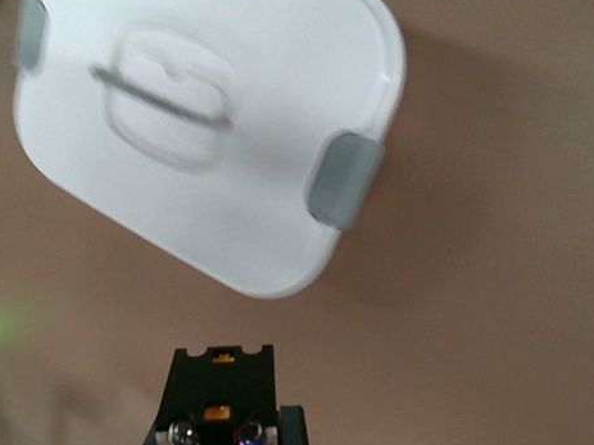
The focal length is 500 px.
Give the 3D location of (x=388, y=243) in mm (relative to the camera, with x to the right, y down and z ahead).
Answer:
(90, 21, 501)

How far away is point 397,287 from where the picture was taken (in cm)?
50.4

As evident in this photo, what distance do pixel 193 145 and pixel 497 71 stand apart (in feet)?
0.874

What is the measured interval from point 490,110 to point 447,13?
0.305ft

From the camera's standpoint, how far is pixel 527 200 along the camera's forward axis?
44.8 cm

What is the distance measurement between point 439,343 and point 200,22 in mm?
364

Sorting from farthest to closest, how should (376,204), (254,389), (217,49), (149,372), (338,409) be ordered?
(149,372) → (338,409) → (376,204) → (217,49) → (254,389)

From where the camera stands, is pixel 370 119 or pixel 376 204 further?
pixel 376 204

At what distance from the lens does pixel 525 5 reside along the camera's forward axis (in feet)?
1.403

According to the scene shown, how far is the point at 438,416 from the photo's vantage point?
0.507m

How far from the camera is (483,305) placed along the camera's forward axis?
474 mm

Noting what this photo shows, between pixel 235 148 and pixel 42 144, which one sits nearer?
pixel 235 148

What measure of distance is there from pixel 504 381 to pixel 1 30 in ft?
2.462

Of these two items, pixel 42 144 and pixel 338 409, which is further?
pixel 338 409

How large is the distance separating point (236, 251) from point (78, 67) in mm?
213

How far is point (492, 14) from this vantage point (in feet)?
1.436

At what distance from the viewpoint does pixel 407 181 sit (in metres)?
0.485

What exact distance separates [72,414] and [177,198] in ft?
1.687

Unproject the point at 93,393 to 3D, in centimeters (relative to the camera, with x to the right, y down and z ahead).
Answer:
(-30.1, 25.2, 70.0)

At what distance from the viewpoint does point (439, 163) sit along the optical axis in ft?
1.546

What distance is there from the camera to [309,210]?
14.03 inches

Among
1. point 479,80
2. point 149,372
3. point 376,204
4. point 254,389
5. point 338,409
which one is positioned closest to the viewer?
point 254,389

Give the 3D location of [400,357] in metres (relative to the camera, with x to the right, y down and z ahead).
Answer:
(0.107, 0.139, 0.513)
